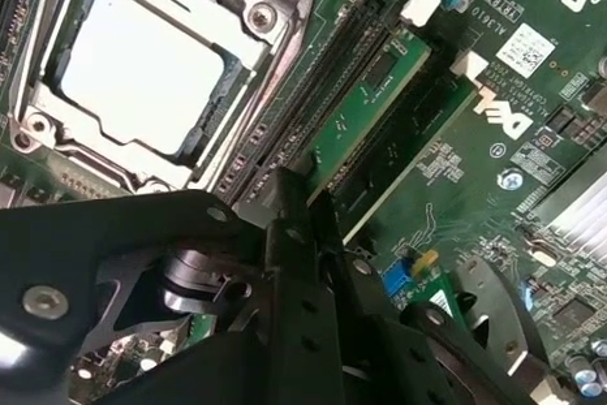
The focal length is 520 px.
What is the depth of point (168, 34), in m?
0.154
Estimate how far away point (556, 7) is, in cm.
14.6
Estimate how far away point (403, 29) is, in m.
0.146
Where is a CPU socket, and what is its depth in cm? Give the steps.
Pixel: (159, 51)
Edges: (34, 16), (268, 99)
Size in pixels = √((268 - 34)² + (99 - 16)²) = 248 px
True size ≈ 7.7 cm
Distance = focal length × true size / size in pixels = 520 × 7.7 / 248 = 16.1 cm
